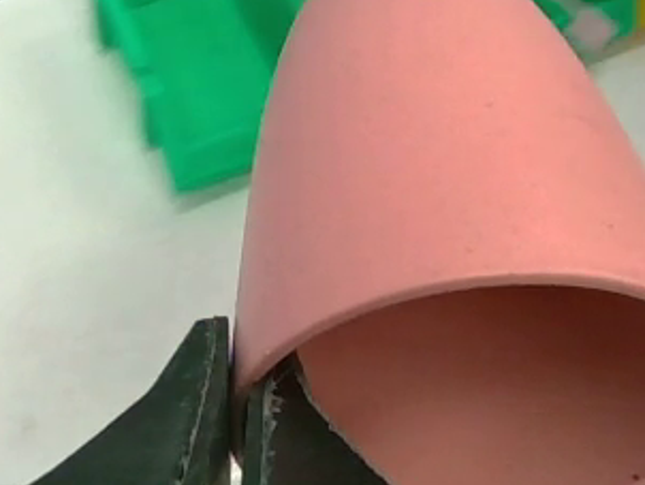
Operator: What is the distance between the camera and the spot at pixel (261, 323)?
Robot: Around 11.5 cm.
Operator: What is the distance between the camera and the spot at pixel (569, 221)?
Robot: Around 10.9 cm.
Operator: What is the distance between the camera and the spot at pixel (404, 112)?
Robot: Around 12.7 cm.
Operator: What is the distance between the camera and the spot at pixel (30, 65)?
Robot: Around 57.1 cm.
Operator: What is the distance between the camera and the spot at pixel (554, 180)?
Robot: Around 11.4 cm.
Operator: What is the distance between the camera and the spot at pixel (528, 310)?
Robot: Around 17.4 cm.
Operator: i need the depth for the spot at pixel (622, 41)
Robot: Somewhere near 64.7 cm.
